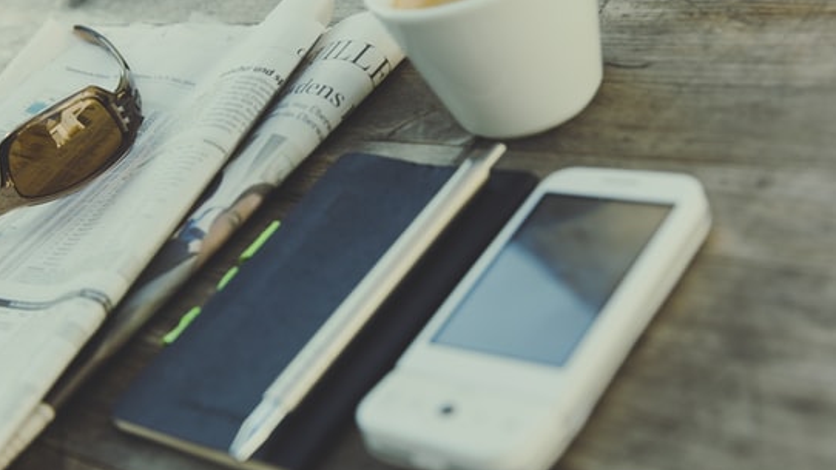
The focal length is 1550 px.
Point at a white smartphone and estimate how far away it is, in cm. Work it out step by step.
Position in the image: (535, 329)
Endpoints: (409, 467), (677, 174)
Size in the image = √((677 − 409)² + (467 − 174)²) = 397 px
True size ≈ 10.5 cm
Depth = focal length × true size ÷ size in the image = 1550 × 10.5 ÷ 397 = 41.0 cm
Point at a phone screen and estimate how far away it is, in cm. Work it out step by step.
Position in the image: (552, 279)
Endpoints: (460, 347), (642, 202)
Size in the image = √((642 − 460)² + (347 − 202)²) = 233 px
True size ≈ 6.3 cm
Depth = focal length × true size ÷ size in the image = 1550 × 6.3 ÷ 233 = 41.9 cm
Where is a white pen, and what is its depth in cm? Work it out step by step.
Position in the image: (361, 304)
Endpoints: (232, 455), (497, 144)
Size in the image = √((497 − 232)² + (455 − 144)²) = 409 px
True size ≈ 11.6 cm
Depth = focal length × true size ÷ size in the image = 1550 × 11.6 ÷ 409 = 44.0 cm
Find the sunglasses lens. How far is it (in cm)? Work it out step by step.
Position in the image: (65, 148)
Endpoints: (13, 177), (114, 119)
Size in the image = √((114 − 13)² + (177 − 119)²) = 116 px
True size ≈ 4.4 cm
Depth = focal length × true size ÷ size in the image = 1550 × 4.4 ÷ 116 = 58.8 cm
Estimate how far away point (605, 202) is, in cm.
43.7
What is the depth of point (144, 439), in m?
0.457
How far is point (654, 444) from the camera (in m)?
0.389
